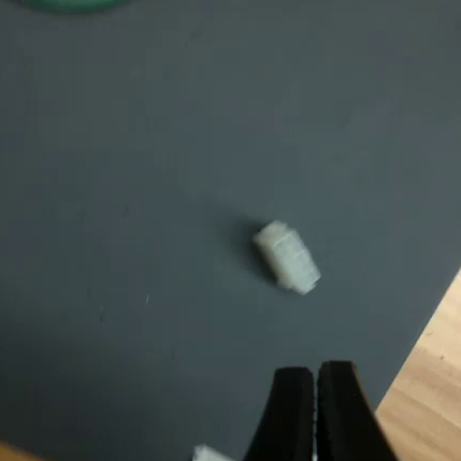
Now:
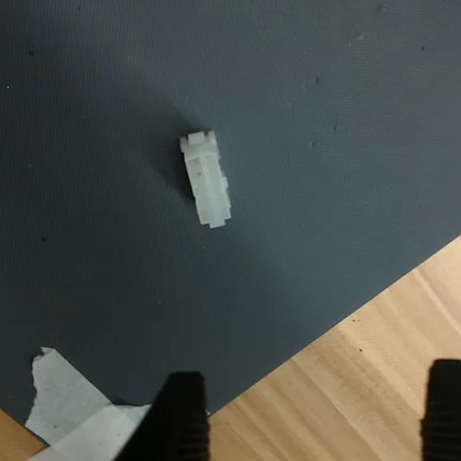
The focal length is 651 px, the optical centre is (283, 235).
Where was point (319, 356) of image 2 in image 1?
[411, 375]
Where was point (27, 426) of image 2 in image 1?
out of view
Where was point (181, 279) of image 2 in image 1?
[286, 349]
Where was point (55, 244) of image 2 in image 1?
[182, 356]
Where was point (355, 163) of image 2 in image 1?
[384, 208]
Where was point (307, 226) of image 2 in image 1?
[366, 269]
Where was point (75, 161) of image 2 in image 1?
[180, 282]
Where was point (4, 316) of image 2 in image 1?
[158, 434]
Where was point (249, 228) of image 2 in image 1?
[324, 287]
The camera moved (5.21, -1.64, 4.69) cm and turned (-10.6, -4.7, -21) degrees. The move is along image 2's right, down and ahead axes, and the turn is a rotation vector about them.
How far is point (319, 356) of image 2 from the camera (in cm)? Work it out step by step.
In image 1: (411, 375)
Lens distortion: small
Without the rotation = (411, 375) rotated by (10.6, 4.7, 21) degrees = (425, 302)
Parallax in x = 425 - 319 = 106 px
Pixels from centre = 425 - 283 = 142 px
Depth = (focal length * move right - pixels from centre * move ahead) / parallax = (651 * 5.21 - 142 * 4.69) / 106 = (3391.71 - 665.98) / 106 = 2725.73 / 106 = 25.7 cm
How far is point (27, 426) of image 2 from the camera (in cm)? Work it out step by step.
In image 1: out of view, so can't triangulate
Estimated depth: about 24.5 cm
